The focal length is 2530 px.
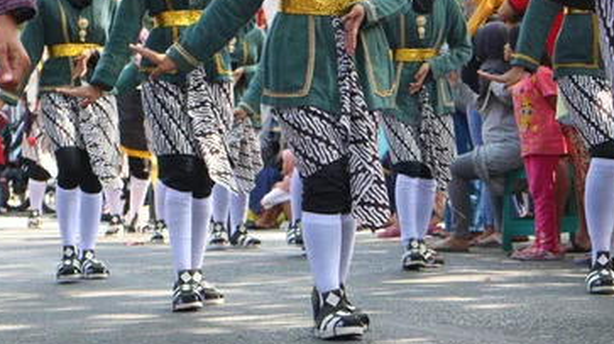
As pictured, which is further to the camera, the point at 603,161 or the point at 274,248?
the point at 274,248

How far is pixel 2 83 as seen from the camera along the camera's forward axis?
5415mm

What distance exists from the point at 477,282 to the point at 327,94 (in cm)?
456

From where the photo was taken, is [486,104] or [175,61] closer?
[175,61]

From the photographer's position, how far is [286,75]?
1078cm

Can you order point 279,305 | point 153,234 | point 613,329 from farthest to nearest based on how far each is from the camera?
point 153,234
point 279,305
point 613,329

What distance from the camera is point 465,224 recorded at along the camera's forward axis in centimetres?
2028

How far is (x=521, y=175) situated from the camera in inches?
781

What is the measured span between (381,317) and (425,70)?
19.0 feet

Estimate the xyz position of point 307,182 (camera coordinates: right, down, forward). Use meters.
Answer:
(0.00, 0.04, 10.84)

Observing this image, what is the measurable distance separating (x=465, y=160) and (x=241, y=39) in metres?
2.65

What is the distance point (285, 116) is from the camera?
10829mm

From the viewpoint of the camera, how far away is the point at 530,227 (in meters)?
19.9

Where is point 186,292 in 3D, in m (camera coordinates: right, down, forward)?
(-0.61, 0.61, 12.79)

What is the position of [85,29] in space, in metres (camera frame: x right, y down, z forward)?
(-1.46, -0.93, 16.63)

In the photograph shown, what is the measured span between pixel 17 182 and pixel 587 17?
98.4 ft

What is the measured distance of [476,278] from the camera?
15551 millimetres

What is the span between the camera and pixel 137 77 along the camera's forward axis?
1515 centimetres

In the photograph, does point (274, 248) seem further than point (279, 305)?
Yes

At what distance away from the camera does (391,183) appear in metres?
25.2

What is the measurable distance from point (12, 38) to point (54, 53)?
37.1 ft

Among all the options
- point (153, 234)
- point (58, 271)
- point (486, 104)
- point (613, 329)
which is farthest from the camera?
point (153, 234)

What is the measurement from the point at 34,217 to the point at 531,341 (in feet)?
68.7
